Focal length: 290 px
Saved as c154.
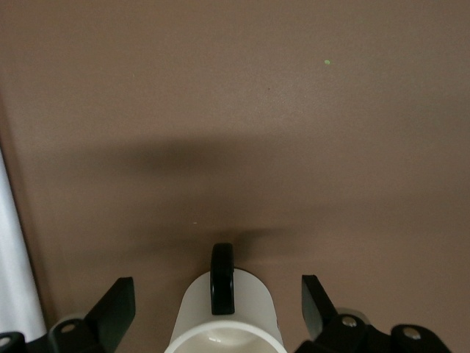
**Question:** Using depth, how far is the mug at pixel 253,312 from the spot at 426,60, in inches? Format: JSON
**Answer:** {"value_in": 9.6}

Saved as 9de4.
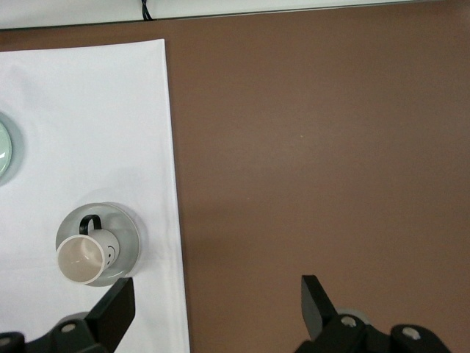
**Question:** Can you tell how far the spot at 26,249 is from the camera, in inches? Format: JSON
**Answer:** {"value_in": 24.8}

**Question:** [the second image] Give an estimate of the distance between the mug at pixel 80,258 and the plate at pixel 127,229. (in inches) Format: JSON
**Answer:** {"value_in": 4.7}

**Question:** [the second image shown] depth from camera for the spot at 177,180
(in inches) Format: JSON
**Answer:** {"value_in": 24.6}

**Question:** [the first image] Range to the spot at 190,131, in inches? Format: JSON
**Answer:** {"value_in": 9.5}

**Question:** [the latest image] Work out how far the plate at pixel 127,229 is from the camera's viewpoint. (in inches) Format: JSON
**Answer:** {"value_in": 24.5}

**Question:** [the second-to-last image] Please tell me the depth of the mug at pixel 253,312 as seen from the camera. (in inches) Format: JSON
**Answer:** {"value_in": 8.3}

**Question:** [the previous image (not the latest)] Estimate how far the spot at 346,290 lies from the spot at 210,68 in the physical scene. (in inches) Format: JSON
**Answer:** {"value_in": 9.3}

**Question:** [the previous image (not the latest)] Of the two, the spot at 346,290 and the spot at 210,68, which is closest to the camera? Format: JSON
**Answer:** {"value": "spot at 210,68"}

